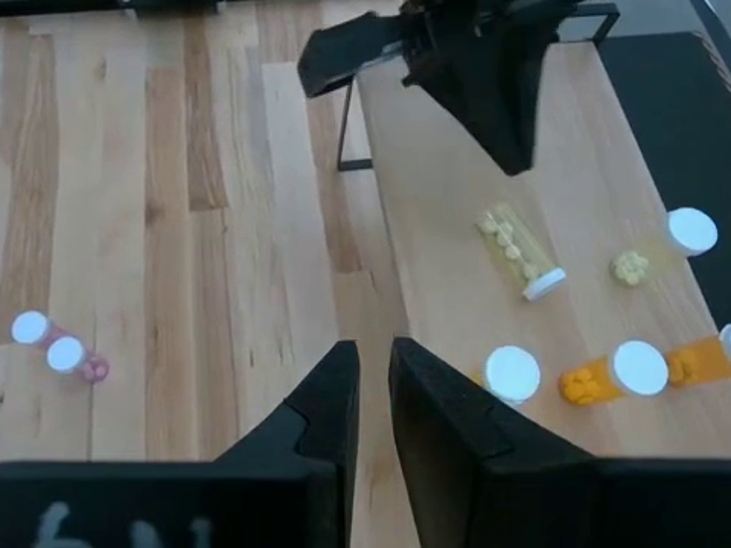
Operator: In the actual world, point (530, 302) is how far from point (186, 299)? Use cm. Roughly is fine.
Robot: Approx. 30 centimeters
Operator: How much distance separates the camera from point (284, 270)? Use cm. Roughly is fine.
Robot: Approx. 47 centimeters
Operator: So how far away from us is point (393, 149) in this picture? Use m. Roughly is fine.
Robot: Approx. 0.35 meters
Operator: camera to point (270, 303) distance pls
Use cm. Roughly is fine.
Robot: Approx. 46 centimeters
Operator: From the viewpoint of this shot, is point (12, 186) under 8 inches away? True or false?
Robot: False
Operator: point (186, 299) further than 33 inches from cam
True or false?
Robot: False
